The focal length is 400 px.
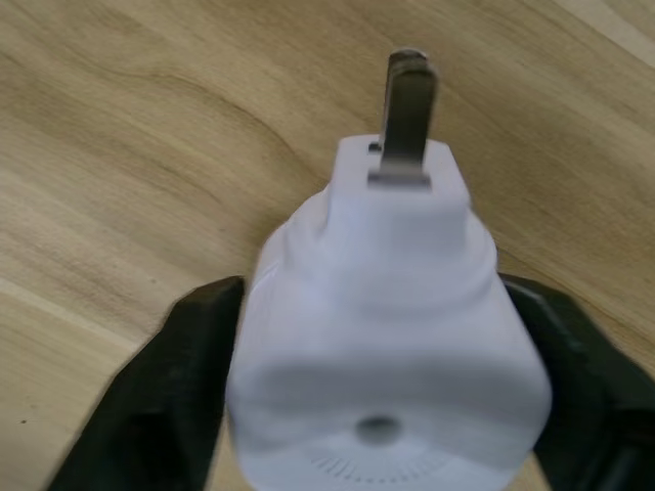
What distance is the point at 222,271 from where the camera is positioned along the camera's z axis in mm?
116

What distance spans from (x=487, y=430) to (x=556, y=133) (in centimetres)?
7.5

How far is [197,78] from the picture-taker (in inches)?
3.88

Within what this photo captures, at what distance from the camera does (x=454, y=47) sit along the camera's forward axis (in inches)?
3.68

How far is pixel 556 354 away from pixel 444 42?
7.2cm

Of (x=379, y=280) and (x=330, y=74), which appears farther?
(x=330, y=74)

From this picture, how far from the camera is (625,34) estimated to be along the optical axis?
94 mm

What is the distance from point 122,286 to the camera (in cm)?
12.0

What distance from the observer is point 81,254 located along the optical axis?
11.6cm

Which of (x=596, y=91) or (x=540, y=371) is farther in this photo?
(x=596, y=91)

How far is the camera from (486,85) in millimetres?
96

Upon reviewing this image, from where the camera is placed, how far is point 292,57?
9.6cm

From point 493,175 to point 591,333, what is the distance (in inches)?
1.90

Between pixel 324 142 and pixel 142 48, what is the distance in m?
0.05

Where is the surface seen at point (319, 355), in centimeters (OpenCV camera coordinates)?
(-0.1, 1.7, 6.1)

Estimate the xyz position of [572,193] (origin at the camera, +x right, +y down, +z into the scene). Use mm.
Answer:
(66, -13, 106)

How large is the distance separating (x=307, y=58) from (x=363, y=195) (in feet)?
0.17

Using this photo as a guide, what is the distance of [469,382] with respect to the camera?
0.06 meters

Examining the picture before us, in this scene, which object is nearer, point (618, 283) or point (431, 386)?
point (431, 386)

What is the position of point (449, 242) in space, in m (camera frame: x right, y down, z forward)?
(0.020, 0.000, 0.065)

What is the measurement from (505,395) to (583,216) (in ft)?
0.22
